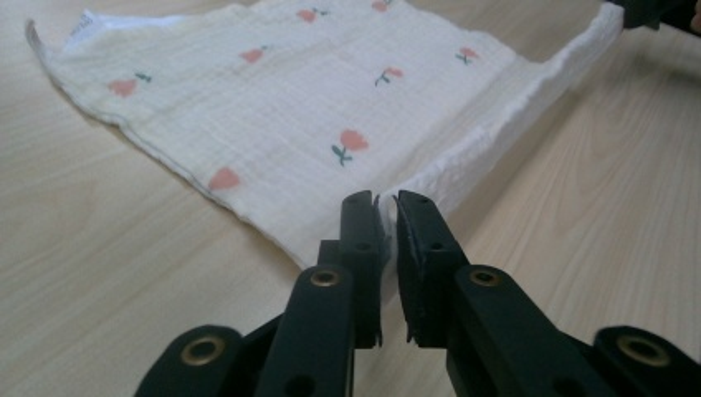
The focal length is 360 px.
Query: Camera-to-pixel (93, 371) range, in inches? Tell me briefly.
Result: In this image, the depth of pixel (93, 371) is roughly 4.6 inches.
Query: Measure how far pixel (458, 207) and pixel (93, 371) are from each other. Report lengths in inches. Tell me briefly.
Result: Between pixel (458, 207) and pixel (93, 371), the distance is 6.5 inches.
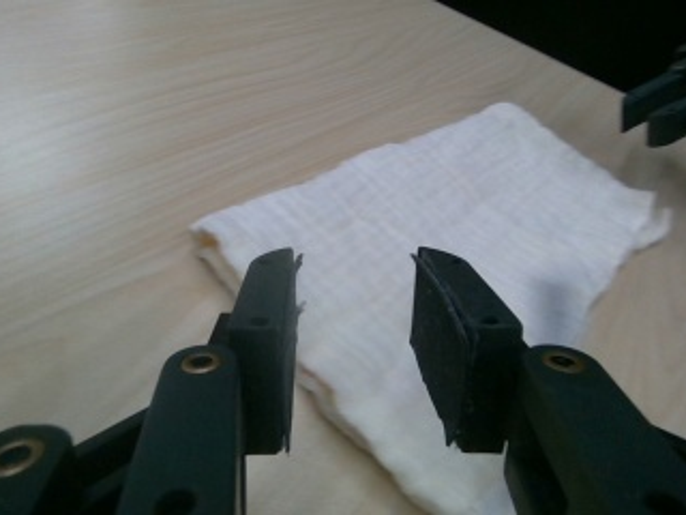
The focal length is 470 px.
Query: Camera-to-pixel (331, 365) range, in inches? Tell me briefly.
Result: In this image, the depth of pixel (331, 365) is roughly 6.9 inches.
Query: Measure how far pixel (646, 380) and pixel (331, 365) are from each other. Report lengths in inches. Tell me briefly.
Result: Between pixel (646, 380) and pixel (331, 365), the distance is 5.8 inches.
